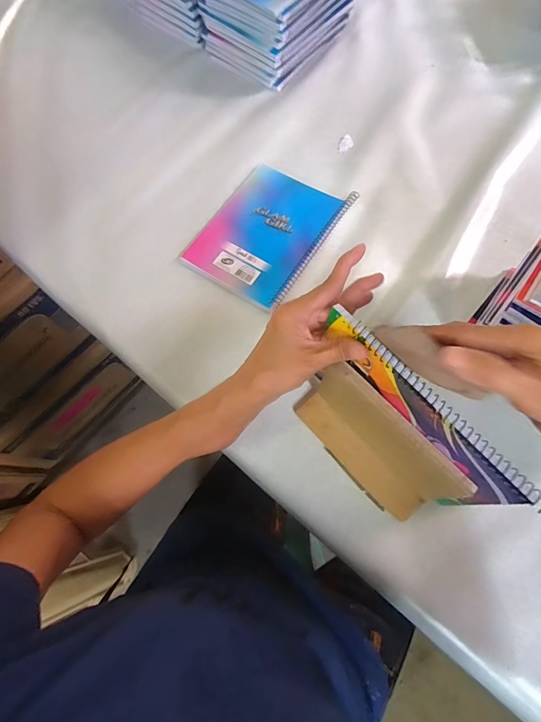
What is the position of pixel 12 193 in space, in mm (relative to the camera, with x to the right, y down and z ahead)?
(-400, -259, 577)

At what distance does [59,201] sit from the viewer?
0.571 metres

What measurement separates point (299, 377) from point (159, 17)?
0.761m

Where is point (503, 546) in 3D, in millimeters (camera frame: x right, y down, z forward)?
(238, 190, 380)

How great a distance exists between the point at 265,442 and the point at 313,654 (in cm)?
19.9

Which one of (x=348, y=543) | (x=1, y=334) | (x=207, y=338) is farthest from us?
(x=1, y=334)

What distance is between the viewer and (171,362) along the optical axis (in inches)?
18.36

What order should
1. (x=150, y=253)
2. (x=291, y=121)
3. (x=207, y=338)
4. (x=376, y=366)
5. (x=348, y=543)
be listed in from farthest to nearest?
(x=291, y=121), (x=150, y=253), (x=207, y=338), (x=348, y=543), (x=376, y=366)

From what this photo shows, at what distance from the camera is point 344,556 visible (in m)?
0.396

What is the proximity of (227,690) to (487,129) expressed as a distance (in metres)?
0.753

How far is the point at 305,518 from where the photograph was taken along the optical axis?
15.81 inches

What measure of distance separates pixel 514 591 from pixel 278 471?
26.0 centimetres

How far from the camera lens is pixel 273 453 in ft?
1.366

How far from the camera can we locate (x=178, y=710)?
20.3cm

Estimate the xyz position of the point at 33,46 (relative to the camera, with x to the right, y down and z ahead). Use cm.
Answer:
(-43.7, -58.0, 68.5)

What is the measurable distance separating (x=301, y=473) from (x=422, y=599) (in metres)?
0.169

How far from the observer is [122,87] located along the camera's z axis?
24.96 inches

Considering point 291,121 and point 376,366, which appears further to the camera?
point 291,121

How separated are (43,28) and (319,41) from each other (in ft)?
1.735

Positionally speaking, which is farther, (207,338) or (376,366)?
(207,338)

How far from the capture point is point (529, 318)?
34.7 cm

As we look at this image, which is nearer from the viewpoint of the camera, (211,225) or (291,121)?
(211,225)

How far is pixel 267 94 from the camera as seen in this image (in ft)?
2.044
